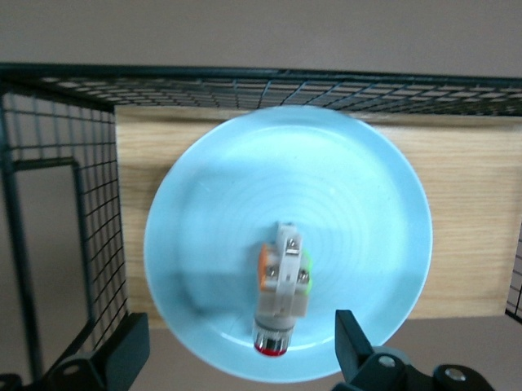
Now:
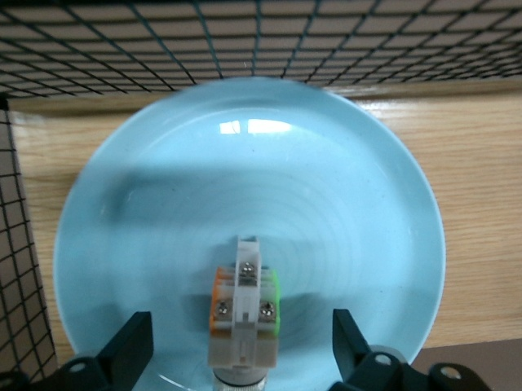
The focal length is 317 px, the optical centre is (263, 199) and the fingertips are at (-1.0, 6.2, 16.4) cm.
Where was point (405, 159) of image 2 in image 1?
[408, 171]
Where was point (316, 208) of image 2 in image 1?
[338, 205]
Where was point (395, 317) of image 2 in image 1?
[390, 293]
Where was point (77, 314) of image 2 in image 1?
[157, 272]
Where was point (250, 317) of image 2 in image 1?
[291, 279]
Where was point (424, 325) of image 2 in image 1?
[410, 301]
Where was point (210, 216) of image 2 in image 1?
[259, 204]
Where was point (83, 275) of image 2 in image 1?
[163, 243]
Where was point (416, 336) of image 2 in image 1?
[404, 309]
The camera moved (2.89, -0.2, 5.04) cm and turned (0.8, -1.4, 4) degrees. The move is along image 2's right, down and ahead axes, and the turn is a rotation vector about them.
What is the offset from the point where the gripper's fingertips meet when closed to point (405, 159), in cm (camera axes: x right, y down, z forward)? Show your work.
Same point in image 1: (408, 171)
Lens distortion: small
Corrected for the turn = (408, 171) rotated by (-0.8, 1.4, -4) degrees = (415, 165)
Shift in x = 415 − 405 = 10 px
Pixels from centre = 415 − 263 = 152 px
Depth = (focal length × move right − pixels from centre × move ahead) / shift = (317 × 2.89 − 152 × 5.04) / 10 = (916.13 − 766.08) / 10 = 150.05 / 10 = 15.0 cm
Right of the camera = (x − centre x) × depth / focal length = (405 − 263) × 15.0 / 317 = 6.7 cm
Down from the camera = (y − centre y) × depth / focal length = (159 − 199) × 15.0 / 317 = -1.9 cm
From the fingertips = (right, down, depth) − fingertips = (6.7, -1.9, 15.0) − (-1.0, 6.2, 16.4) = (7.7, -8.1, -1.4) cm
Between the fingers? no
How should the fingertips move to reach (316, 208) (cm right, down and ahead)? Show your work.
Same point in image 1: (338, 205)
Lens distortion: small
Corrected for the turn = (338, 205) rotated by (-0.8, 1.4, -4) degrees = (347, 204)
Shift in x = 347 − 316 = 31 px
Pixels from centre = 347 − 263 = 84 px
Depth = (focal length × move right − pixels from centre × move ahead) / shift = (317 × 2.89 − 84 × 5.04) / 31 = (916.13 − 423.36) / 31 = 492.77 / 31 = 15.9 cm
Right of the camera = (x − centre x) × depth / focal length = (316 − 263) × 15.9 / 317 = 2.7 cm
Down from the camera = (y − centre y) × depth / focal length = (208 − 199) × 15.9 / 317 = 0.5 cm
From the fingertips = (right, down, depth) − fingertips = (2.7, 0.5, 15.9) − (-1.0, 6.2, 16.4) = (3.7, -5.7, -0.5) cm
Between the fingers? no
